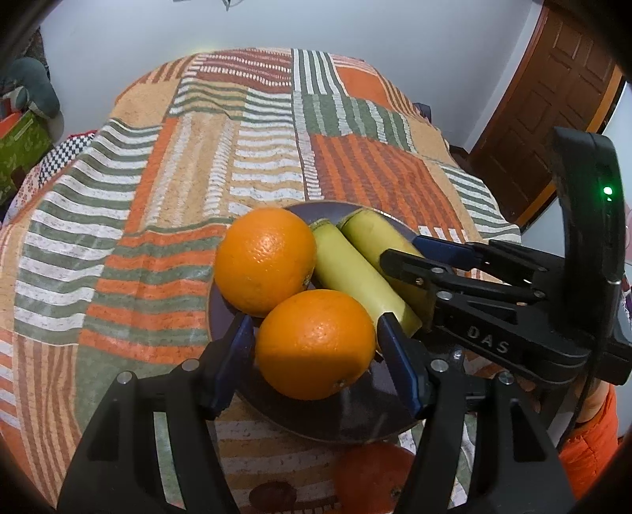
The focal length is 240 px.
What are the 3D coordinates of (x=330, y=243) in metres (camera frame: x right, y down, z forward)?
(0.010, -0.008, 0.172)

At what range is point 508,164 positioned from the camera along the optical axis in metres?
1.39

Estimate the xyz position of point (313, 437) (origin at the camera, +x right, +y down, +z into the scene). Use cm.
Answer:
(-0.2, 10.2, 10.8)

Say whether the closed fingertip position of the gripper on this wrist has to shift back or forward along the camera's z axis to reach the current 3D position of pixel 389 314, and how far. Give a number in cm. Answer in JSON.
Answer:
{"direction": "back", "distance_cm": 2.1}

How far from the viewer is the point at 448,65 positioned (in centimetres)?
106.3

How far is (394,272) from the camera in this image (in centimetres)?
15.5

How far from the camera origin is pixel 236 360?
0.08 meters

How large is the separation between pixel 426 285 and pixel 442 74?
1.77m

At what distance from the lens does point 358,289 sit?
15.3 centimetres

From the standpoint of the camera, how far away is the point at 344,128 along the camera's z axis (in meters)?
0.34

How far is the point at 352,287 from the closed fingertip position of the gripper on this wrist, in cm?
3.6

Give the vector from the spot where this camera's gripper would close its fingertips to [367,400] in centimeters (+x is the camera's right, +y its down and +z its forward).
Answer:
(3.2, 5.8, 0.2)

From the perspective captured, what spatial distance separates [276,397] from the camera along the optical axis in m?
0.12

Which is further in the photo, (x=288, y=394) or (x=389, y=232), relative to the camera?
(x=389, y=232)

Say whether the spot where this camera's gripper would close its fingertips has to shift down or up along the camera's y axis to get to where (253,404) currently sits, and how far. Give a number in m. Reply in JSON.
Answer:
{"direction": "down", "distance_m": 0.050}

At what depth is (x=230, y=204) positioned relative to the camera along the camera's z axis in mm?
200

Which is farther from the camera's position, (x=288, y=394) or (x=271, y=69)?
(x=271, y=69)

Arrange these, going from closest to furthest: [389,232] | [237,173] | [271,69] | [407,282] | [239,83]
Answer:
1. [407,282]
2. [389,232]
3. [237,173]
4. [239,83]
5. [271,69]

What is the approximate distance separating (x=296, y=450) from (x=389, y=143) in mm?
400

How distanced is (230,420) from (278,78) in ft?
1.67

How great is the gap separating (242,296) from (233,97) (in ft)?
1.09

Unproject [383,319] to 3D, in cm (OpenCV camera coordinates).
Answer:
(3.1, 3.0, 10.6)

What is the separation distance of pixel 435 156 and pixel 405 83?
48.41 inches

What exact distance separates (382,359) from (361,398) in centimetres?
3.2

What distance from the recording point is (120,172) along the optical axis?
201mm

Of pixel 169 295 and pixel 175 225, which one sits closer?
pixel 169 295

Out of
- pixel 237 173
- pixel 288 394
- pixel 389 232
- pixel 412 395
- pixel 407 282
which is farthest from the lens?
pixel 237 173
